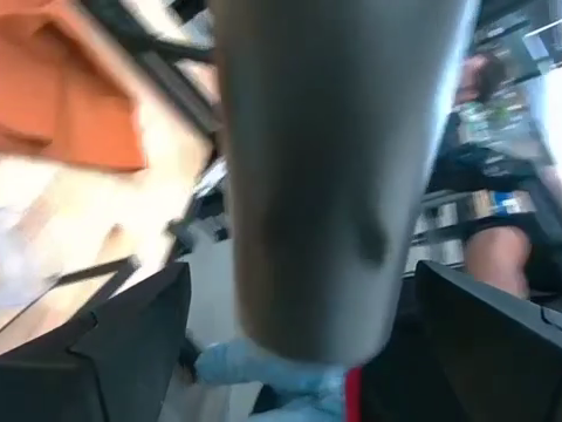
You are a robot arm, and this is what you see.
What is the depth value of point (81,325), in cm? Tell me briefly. Seen from the camera, point (81,325) lies at a depth of 6.7 centimetres.
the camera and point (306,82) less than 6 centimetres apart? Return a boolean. false
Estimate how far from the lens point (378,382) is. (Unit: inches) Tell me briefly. Point (378,382) is at a depth of 27.1 inches.
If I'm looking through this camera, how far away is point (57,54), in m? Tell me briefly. Point (57,54) sits 0.465 metres from the camera.
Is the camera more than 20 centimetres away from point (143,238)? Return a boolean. true
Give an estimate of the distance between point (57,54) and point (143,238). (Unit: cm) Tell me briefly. distance from point (57,54) to point (143,238) is roughly 25.5 centimetres
